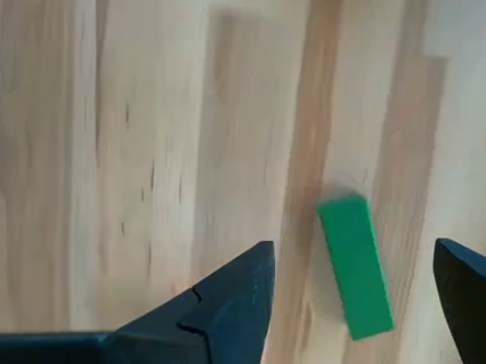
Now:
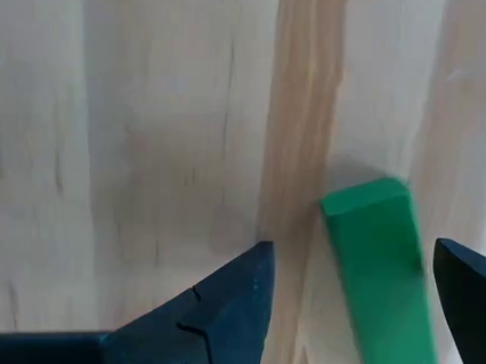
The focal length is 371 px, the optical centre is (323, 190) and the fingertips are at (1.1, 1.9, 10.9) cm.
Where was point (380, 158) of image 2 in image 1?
[353, 183]
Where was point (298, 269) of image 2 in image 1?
[304, 252]
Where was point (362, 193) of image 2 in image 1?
[342, 203]
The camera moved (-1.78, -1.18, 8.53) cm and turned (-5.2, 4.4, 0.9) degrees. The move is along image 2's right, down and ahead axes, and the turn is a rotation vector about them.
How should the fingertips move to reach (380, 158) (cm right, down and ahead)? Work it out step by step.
Same point in image 1: (353, 183)
Lens distortion: small
Without the rotation = (353, 183) rotated by (5.2, -4.4, -0.9) degrees = (324, 149)
Shift in x = 324 − 380 = -56 px
Pixels from centre = 324 − 323 = 1 px
Depth = (focal length × move right − pixels from centre × move ahead) ÷ shift = (371 × (-1.78) − 1 × 8.53) ÷ (-56) = (-660.38 − 8.53) ÷ (-56) = -668.91 ÷ (-56) = 11.9 cm
Right of the camera = (x − centre x) × depth ÷ focal length = (380 − 323) × 11.9 ÷ 371 = 1.8 cm
Down from the camera = (y − centre y) × depth ÷ focal length = (158 − 190) × 11.9 ÷ 371 = -1.0 cm
Offset = (right, down, depth) − fingertips = (1.8, -1.0, 11.9) − (1.1, 1.9, 10.9) = (0.7, -2.9, 1.0) cm
Is that point where the fingertips would close? no
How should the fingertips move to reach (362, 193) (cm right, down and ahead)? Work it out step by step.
Same point in image 1: (342, 203)
Lens distortion: small
Without the rotation = (342, 203) rotated by (5.2, -4.4, -0.9) degrees = (313, 169)
Shift in x = 313 − 362 = -49 px
Pixels from centre = 313 − 323 = -10 px
Depth = (focal length × move right − pixels from centre × move ahead) ÷ shift = (371 × (-1.78) − (-10) × 8.53) ÷ (-49) = (-660.38 − (-85.3)) ÷ (-49) = -575.08 ÷ (-49) = 11.7 cm
Right of the camera = (x − centre x) × depth ÷ focal length = (362 − 323) × 11.7 ÷ 371 = 1.2 cm
Down from the camera = (y − centre y) × depth ÷ focal length = (193 − 190) × 11.7 ÷ 371 = 0.1 cm
Offset = (right, down, depth) − fingertips = (1.2, 0.1, 11.7) − (1.1, 1.9, 10.9) = (0.1, -1.8, 0.8) cm
Is that point where the fingertips would close? maybe
